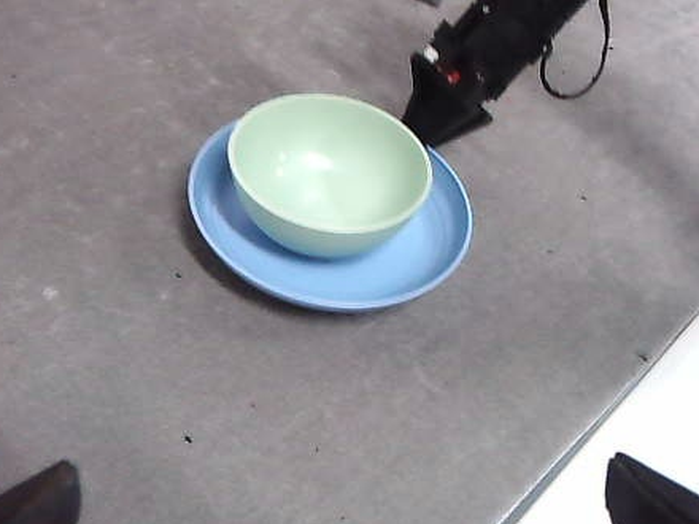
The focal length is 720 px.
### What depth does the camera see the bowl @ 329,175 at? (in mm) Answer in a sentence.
Along the camera's viewing axis, the bowl @ 329,175 is 547 millimetres out.

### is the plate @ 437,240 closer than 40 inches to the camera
yep

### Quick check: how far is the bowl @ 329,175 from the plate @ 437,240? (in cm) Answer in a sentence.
A straight line from the bowl @ 329,175 to the plate @ 437,240 would be 9.5 centimetres long.

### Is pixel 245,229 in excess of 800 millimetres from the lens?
nope

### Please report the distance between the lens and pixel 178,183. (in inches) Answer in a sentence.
The camera sees pixel 178,183 at a depth of 21.2 inches.

